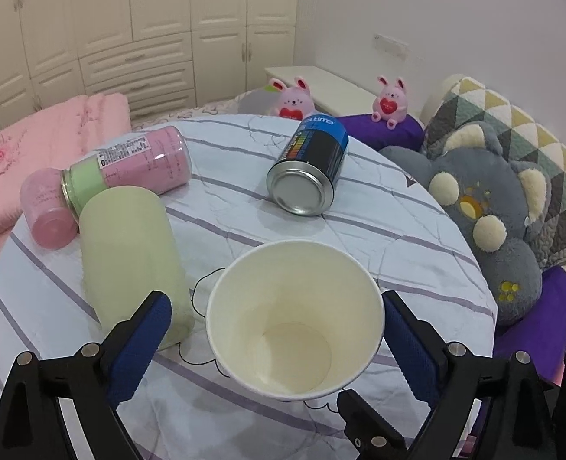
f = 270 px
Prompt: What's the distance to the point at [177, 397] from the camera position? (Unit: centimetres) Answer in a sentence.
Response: It's 14.0 centimeters away.

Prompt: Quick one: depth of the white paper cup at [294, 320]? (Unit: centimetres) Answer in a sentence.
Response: The depth is 16.5 centimeters.

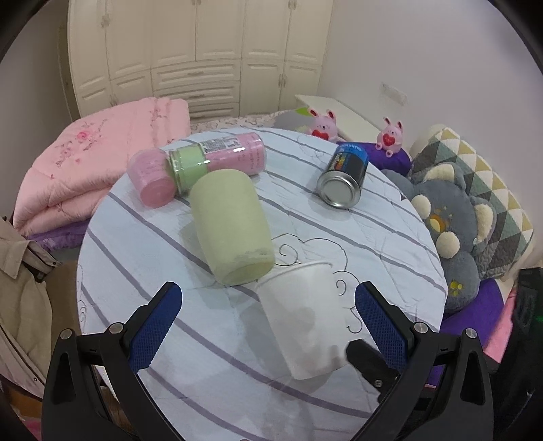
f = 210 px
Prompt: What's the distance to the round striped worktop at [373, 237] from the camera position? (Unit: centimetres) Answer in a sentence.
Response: It's 26.6 centimeters away.

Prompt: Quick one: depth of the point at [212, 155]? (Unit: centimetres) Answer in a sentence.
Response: The depth is 25.8 centimeters.

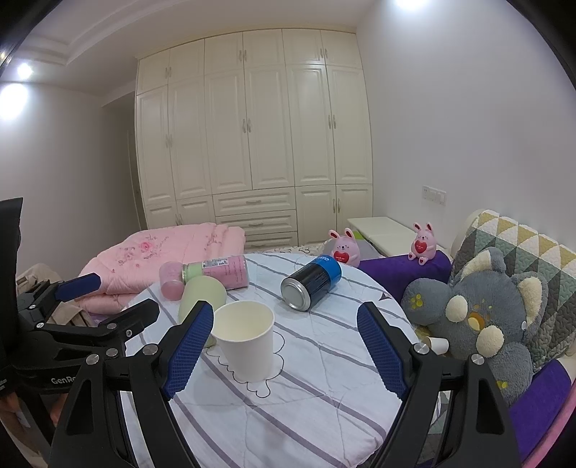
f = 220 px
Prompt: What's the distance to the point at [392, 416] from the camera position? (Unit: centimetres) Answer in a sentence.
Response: It's 16.7 centimeters away.

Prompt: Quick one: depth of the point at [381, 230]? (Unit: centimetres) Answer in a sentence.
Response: The depth is 148.5 centimeters.

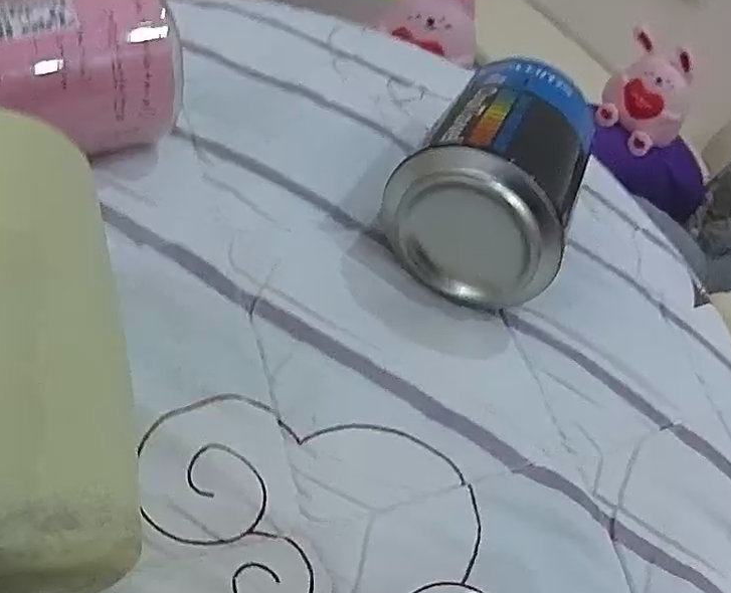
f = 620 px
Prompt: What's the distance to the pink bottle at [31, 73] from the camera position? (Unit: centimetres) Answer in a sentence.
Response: It's 17.3 centimeters away.

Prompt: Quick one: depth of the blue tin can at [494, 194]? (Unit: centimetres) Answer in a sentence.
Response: The depth is 19.2 centimeters.

